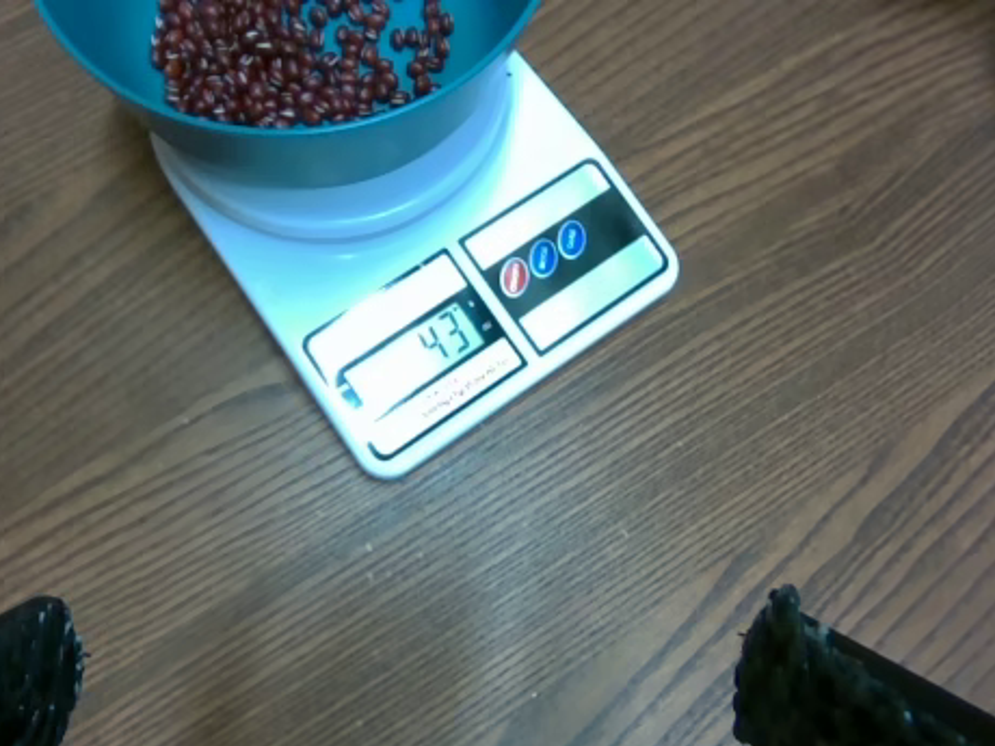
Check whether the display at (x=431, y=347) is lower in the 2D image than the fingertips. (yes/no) No
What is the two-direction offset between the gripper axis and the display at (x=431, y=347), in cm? 0.4 right, 3.0 down
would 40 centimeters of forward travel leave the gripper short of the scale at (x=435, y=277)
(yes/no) No
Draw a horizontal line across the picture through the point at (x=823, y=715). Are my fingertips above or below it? Above
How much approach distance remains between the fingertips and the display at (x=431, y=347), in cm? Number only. 17.6
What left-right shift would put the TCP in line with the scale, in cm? 0.5 right
